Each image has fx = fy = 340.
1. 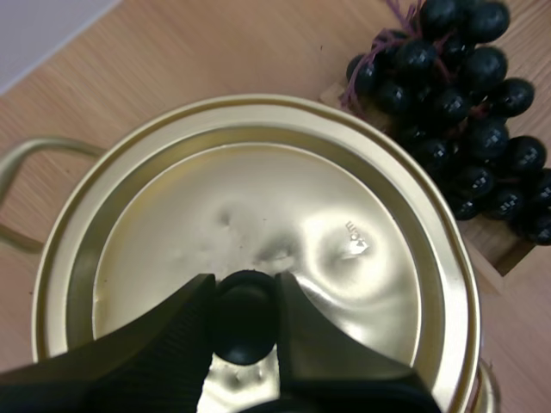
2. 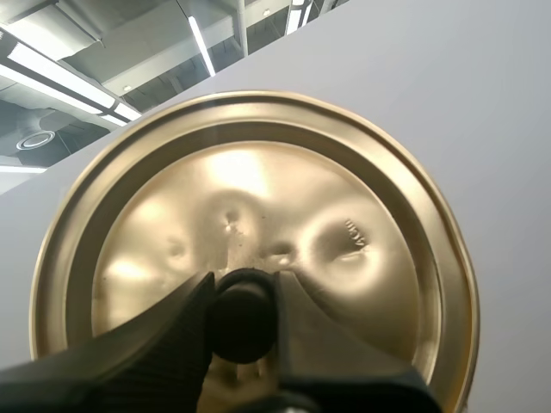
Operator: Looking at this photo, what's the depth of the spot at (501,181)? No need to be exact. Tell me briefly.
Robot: About 191 mm from the camera.
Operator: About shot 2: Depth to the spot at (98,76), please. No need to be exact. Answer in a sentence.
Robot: The camera is 478 mm from the spot at (98,76).
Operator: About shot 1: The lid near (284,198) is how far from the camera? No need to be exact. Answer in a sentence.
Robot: That's 150 mm.
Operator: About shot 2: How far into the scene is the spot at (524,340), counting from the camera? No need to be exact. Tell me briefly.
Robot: Roughly 177 mm.
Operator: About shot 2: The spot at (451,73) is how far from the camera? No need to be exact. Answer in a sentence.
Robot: The camera is 202 mm from the spot at (451,73).
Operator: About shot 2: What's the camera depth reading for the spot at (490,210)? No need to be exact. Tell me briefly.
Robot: Roughly 190 mm.
